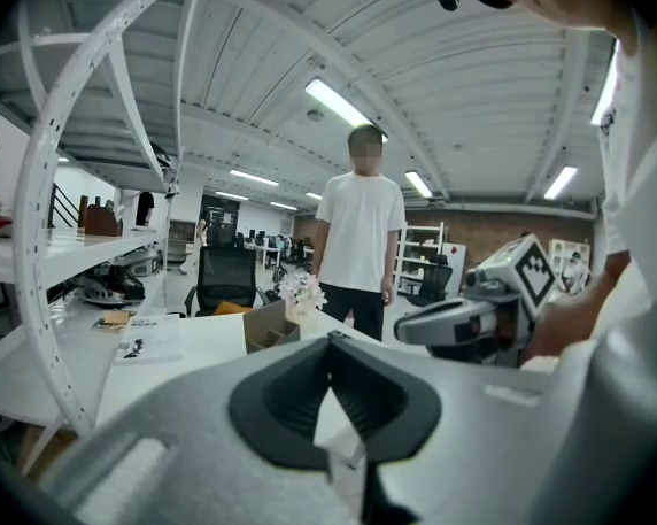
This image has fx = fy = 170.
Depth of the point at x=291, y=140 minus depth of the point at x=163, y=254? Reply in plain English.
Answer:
by 123 cm
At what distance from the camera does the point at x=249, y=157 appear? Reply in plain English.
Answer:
About 339 cm.
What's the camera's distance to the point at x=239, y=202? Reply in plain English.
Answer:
Roughly 511 cm.
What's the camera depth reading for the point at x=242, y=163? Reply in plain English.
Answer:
Its depth is about 370 cm.
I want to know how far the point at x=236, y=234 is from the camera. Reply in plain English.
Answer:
It's 517 cm away.
